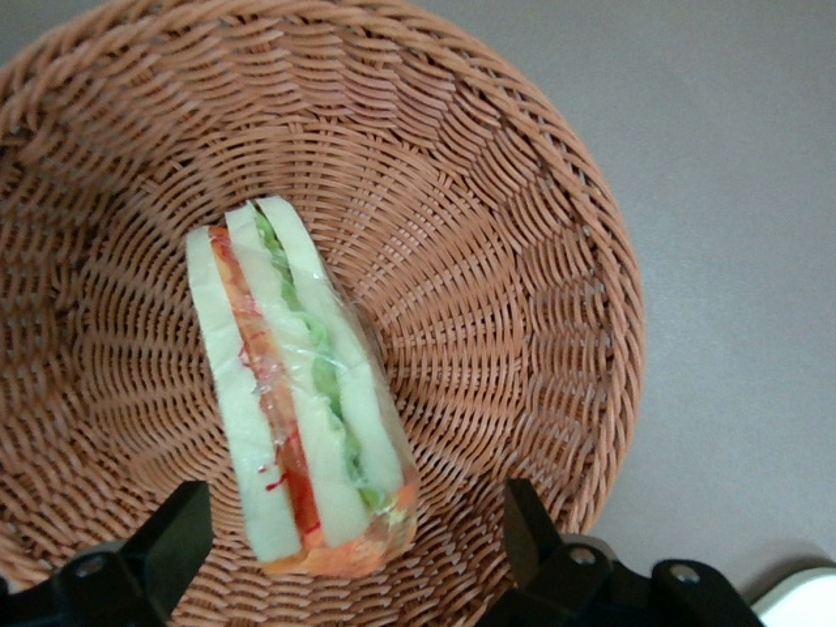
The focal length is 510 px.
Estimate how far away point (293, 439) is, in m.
0.161
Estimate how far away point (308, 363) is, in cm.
16.8
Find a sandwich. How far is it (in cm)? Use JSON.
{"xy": [327, 476], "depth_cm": 16.2}
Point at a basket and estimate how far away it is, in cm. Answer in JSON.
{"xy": [463, 218], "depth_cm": 23.5}
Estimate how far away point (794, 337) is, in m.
0.265
